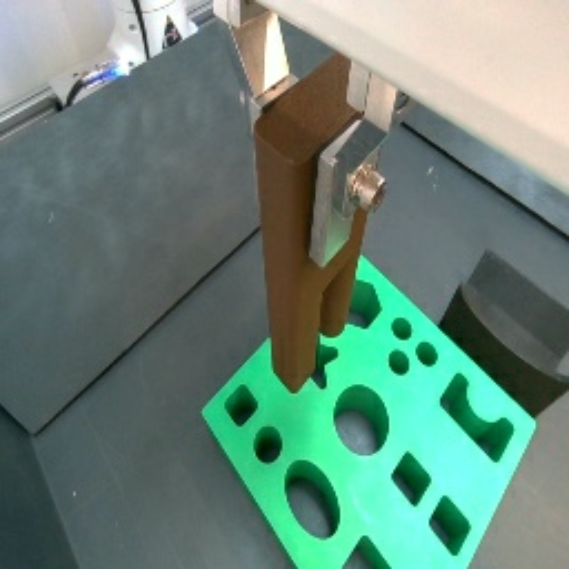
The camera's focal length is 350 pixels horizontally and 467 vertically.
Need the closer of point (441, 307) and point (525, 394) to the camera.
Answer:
Point (525, 394)
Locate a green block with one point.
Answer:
(241, 407)
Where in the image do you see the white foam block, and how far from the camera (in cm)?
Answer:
I can't answer that: there isn't a white foam block in the photo.
